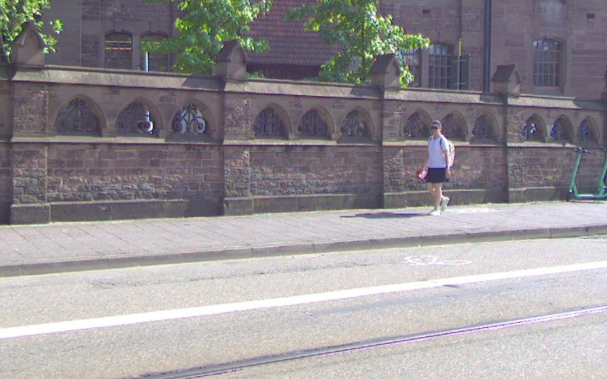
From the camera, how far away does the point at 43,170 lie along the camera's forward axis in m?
10.4

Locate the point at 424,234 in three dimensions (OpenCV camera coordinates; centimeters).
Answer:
(179, 64, 1142)

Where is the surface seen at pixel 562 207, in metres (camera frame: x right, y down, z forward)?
(4.93, 0.31, 14.88)

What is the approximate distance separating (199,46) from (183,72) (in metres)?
2.54

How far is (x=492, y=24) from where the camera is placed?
26.3 meters

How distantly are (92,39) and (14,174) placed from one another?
47.6ft

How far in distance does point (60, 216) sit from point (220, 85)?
337 cm

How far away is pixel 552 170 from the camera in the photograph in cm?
1743

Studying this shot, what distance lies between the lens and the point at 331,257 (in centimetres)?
894

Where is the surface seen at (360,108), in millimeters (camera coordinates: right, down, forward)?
(1046, -1496, 14016)

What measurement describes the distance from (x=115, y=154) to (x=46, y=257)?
3.31m

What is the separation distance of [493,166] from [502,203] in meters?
1.50

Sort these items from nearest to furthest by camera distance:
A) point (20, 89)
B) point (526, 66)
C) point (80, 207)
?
point (20, 89) < point (80, 207) < point (526, 66)

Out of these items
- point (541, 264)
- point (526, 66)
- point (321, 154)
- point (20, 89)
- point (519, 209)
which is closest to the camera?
point (541, 264)

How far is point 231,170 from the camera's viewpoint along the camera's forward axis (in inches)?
479

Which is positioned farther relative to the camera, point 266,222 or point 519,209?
point 519,209

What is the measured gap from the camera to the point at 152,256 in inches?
342

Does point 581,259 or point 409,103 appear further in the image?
point 409,103

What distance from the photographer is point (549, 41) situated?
2718cm

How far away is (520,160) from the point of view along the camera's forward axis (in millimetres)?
16778

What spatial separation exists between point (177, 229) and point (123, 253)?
1475 millimetres

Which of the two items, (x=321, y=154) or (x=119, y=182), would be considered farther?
(x=321, y=154)

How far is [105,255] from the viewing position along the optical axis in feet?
27.3
